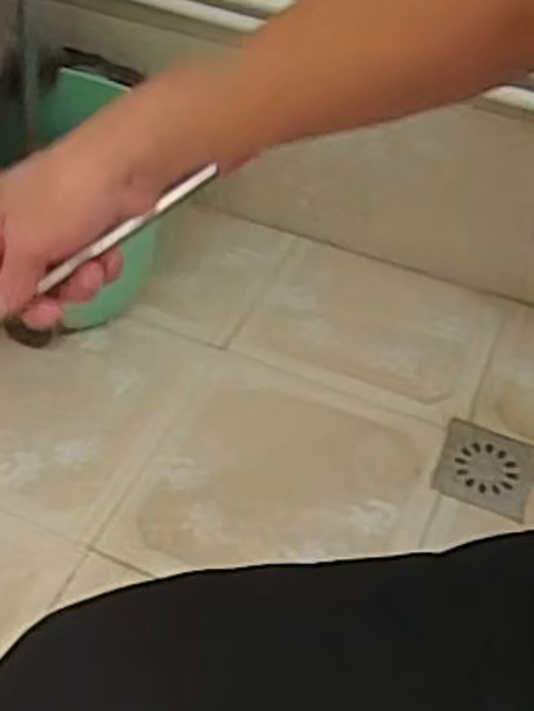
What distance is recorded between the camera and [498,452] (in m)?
1.115

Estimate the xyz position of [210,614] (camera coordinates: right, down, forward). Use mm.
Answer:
(-26, 117, 477)

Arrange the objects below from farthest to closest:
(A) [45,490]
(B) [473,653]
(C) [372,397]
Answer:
(C) [372,397] > (A) [45,490] > (B) [473,653]

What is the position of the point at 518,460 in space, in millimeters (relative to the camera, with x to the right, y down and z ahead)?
(280, 113, 1109)

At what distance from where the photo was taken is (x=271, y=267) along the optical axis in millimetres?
1315

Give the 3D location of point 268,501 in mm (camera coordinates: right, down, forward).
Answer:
(2, 150, 1064)

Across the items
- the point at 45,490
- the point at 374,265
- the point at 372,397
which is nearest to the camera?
the point at 45,490

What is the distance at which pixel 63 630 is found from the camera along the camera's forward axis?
45.9 cm

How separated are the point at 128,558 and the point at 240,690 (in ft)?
1.818

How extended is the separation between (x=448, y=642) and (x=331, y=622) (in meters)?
0.055

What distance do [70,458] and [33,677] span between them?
0.635 meters

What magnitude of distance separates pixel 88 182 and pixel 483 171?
2.349 feet

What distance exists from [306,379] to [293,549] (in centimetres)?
22.0

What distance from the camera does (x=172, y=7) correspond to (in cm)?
115.2

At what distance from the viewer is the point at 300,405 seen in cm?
114.9

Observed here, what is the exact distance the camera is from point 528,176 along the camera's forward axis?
1107 millimetres

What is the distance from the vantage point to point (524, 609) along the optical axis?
48.2 centimetres

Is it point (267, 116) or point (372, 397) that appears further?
point (372, 397)

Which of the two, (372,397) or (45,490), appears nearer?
(45,490)

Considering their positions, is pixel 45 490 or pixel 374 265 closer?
pixel 45 490

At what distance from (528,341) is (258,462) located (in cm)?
37.7

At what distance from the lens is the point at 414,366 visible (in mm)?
1189

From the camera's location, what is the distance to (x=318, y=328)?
4.079 ft
